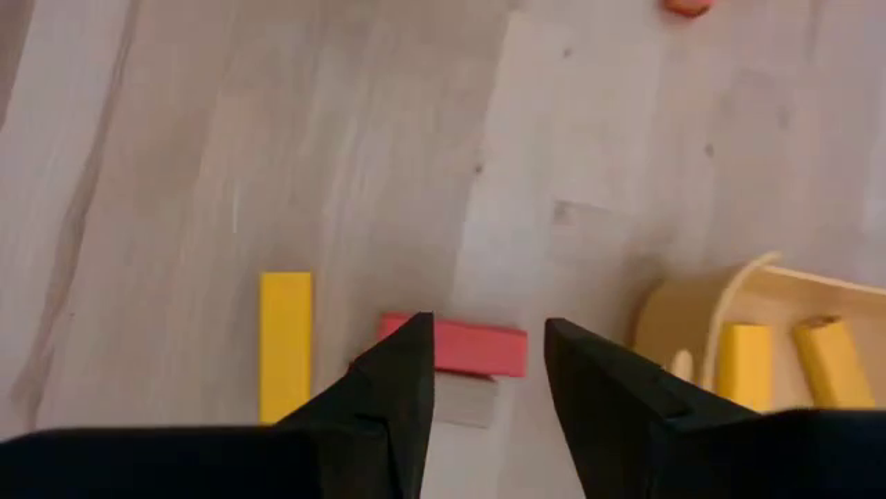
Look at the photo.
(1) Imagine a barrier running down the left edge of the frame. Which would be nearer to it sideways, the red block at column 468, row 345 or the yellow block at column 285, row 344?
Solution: the yellow block
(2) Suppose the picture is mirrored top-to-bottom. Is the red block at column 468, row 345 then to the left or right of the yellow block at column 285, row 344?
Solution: right
